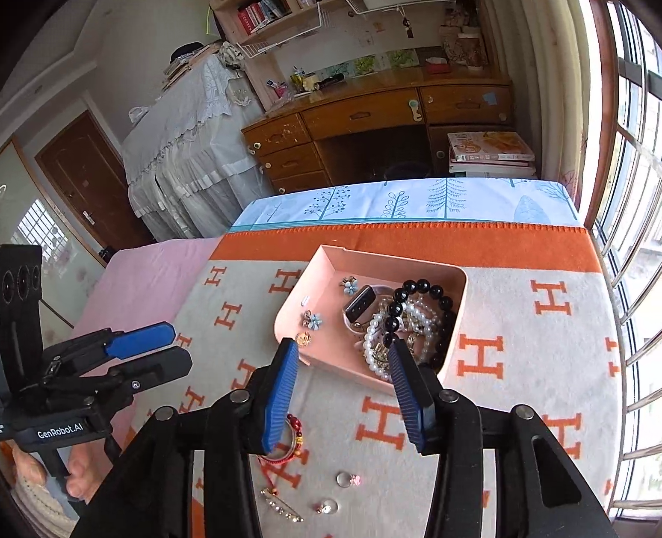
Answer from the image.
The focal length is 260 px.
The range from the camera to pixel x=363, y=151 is 1.205 m.
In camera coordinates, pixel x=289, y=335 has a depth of 0.278 m.
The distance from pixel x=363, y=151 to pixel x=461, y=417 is 1.309 m.
